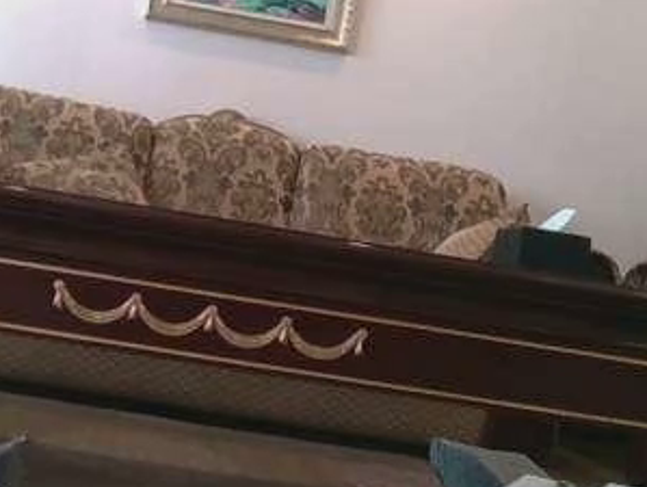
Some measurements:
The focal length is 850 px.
closest to cam between the point at (65, 165) and the point at (557, 159)? Use a full sentence.
Answer: Of the point at (557, 159) and the point at (65, 165), the one nearer the lens is the point at (65, 165).
Estimate, in the real 3D scene, the distance from the point at (557, 159) to the point at (109, 364). (in meters) No need to be exact. Use a full sentence.
Answer: The distance of the point at (557, 159) from the point at (109, 364) is about 2.0 metres.
Next, the distance between the point at (635, 271) and the point at (72, 453). (in meters) No need to be exact. Use a full sentence.
Answer: The actual distance between the point at (635, 271) and the point at (72, 453) is close to 1.6 metres.
Work out whether the point at (72, 453) or the point at (581, 412) is the more distant one. Use a full sentence.
Answer: Of the point at (72, 453) and the point at (581, 412), the camera is farther from the point at (72, 453).
I'm checking: the point at (109, 364) further than 3 metres from the camera? Answer yes or no.
Answer: No.
I'd like to know the distance between the point at (581, 412) and the point at (65, 165). (in meters) No need to be exact. Use a full sentence.
Answer: The distance of the point at (581, 412) from the point at (65, 165) is about 1.9 metres.
How far is the point at (94, 135) from where the picture was taken in meters? No need to be exact. Use a full sentence.
Answer: The estimated depth of the point at (94, 135) from the camera is 2.9 metres.
Estimate depth: the point at (635, 271). (in meters) No need to be exact. Use a full sentence.
Answer: The point at (635, 271) sits 2.4 metres from the camera.
